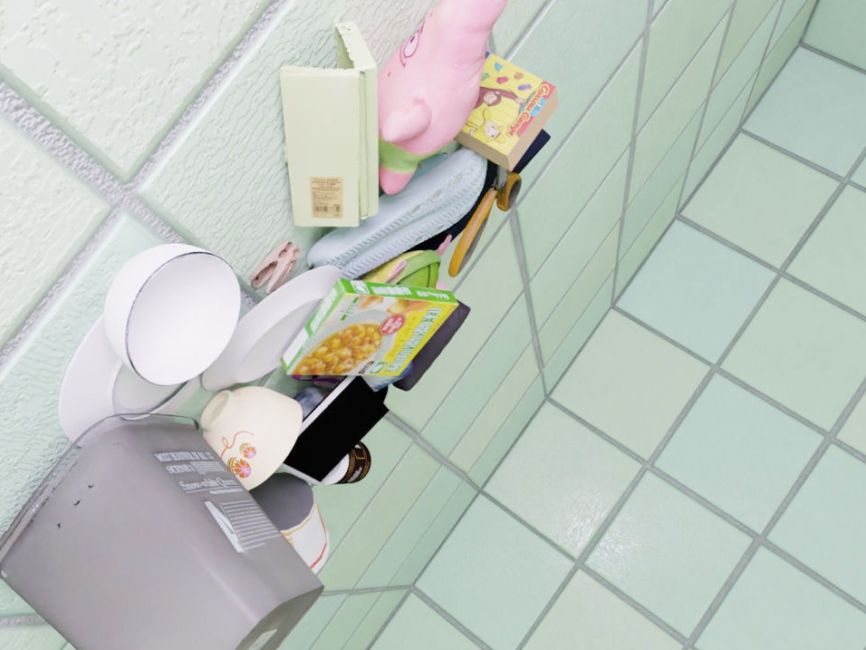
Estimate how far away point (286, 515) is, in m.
1.111
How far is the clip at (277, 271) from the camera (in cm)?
83.2
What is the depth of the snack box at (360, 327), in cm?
92.4
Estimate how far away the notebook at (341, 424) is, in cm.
108.5
